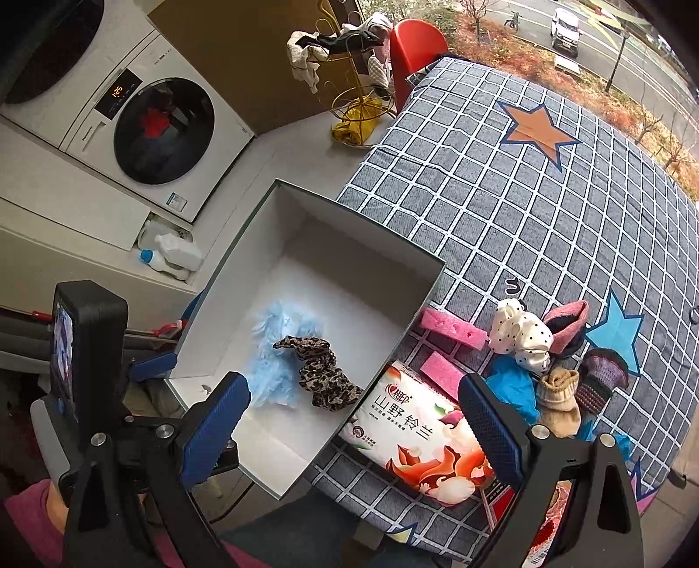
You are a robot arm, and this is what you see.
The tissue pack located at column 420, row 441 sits 22 cm from the camera.
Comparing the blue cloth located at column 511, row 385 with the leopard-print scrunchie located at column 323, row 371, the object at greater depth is the leopard-print scrunchie.
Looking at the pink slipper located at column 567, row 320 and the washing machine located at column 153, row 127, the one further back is the washing machine.
